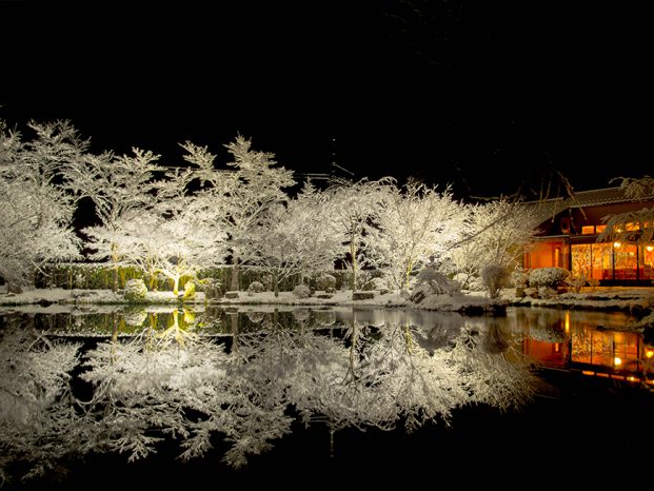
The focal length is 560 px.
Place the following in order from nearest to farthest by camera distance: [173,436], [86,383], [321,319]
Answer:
1. [173,436]
2. [86,383]
3. [321,319]

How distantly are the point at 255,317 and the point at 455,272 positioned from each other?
15.6 m

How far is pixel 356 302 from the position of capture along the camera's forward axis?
2499 cm

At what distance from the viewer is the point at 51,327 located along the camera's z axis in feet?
50.3

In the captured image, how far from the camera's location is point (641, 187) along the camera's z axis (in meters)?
13.7

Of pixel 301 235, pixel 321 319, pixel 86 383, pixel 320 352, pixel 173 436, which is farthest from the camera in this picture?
pixel 301 235

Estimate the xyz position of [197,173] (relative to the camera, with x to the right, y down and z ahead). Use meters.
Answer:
(-6.79, -3.79, 29.51)

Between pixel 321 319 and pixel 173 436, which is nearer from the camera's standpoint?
pixel 173 436

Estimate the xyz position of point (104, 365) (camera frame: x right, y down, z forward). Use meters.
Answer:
(-3.54, 1.91, 9.01)

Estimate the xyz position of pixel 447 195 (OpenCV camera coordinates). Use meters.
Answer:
(6.50, -2.71, 30.07)

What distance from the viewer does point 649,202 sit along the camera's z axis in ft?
96.5

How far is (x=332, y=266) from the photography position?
2988cm

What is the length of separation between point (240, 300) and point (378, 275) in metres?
8.20

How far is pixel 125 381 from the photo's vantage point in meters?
7.59

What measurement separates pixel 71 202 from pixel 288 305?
2076 centimetres

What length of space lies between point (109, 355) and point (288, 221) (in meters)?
18.1

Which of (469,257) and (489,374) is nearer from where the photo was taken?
(489,374)

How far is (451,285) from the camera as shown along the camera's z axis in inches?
867

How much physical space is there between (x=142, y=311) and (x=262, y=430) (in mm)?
18358

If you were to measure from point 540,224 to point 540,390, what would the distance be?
2689 cm

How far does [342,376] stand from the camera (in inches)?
315

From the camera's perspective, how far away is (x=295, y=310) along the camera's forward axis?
22.3 meters

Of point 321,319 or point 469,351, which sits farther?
point 321,319
